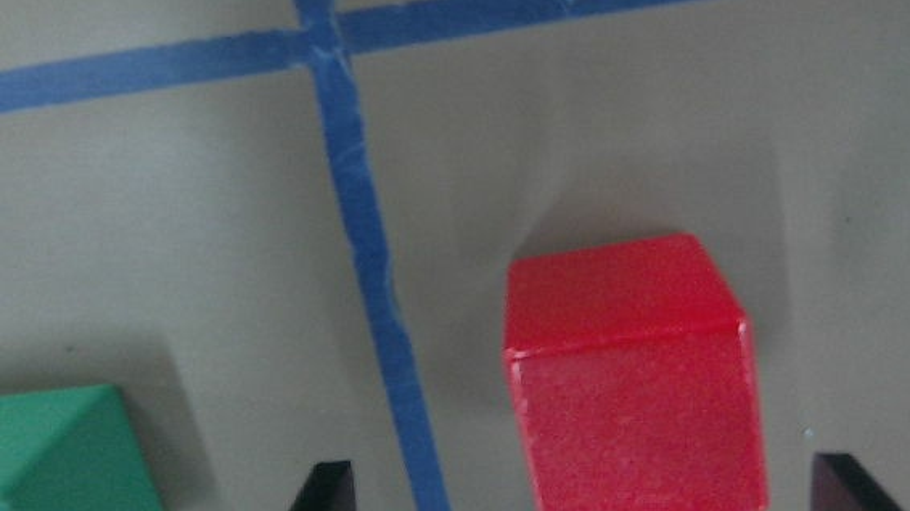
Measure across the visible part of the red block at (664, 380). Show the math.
True size ≈ 4.9 cm
Endpoints: (513, 400), (754, 369)
Size in the image = √((754 - 513)² + (400 - 369)²) = 243 px
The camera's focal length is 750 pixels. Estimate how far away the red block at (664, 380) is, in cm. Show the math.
Distance = focal length · true size / size in the image = 750 · 4.9 / 243 = 15.1 cm
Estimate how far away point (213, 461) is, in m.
0.213
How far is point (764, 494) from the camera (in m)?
0.158
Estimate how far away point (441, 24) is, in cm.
17.4
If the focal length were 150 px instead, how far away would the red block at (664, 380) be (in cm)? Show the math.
Distance = focal length · true size / size in the image = 150 · 4.9 / 243 = 3.0 cm
